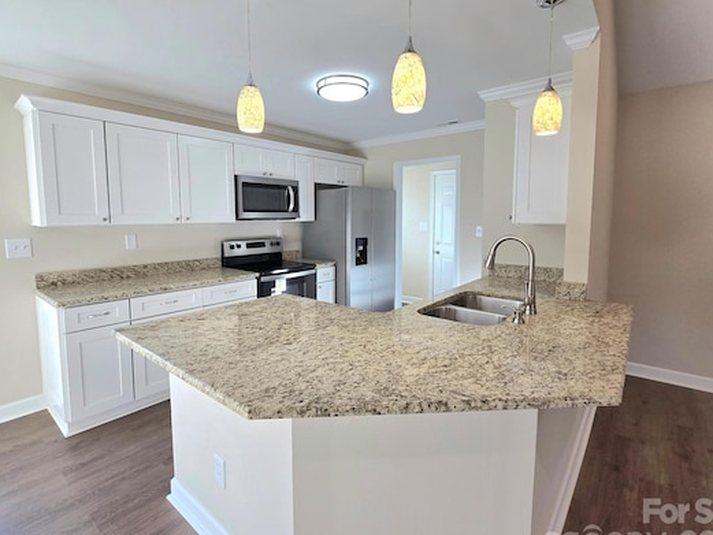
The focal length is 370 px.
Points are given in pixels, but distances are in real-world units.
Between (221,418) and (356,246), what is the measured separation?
2850 millimetres

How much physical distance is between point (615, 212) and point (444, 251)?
262 centimetres

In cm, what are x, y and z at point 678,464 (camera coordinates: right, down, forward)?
(180, 110, 219)

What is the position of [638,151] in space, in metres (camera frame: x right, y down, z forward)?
(2.37, -0.99, 3.17)

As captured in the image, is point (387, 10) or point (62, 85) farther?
point (62, 85)

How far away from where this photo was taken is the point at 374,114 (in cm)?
359

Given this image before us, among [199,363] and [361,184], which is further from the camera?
[361,184]

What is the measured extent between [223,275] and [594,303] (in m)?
2.71

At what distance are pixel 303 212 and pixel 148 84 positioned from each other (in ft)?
6.22

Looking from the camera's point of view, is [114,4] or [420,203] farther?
[420,203]

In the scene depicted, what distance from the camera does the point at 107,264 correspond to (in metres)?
2.94

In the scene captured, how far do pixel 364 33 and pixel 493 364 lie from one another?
71.7 inches

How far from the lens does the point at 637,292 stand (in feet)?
10.9

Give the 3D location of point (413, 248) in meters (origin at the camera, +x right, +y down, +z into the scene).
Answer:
(0.93, -0.33, 6.13)

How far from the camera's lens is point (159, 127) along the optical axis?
2.88 m

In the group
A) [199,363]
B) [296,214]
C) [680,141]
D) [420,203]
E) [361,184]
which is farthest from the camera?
[420,203]

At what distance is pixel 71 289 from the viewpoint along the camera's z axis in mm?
2599

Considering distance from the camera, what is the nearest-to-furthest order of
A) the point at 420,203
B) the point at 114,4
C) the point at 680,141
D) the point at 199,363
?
the point at 199,363 < the point at 114,4 < the point at 680,141 < the point at 420,203

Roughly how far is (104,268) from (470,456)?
9.80 ft

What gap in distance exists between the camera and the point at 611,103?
2599mm

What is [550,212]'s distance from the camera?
244 cm

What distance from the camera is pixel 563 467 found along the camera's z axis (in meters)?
1.80

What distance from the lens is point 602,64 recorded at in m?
2.08
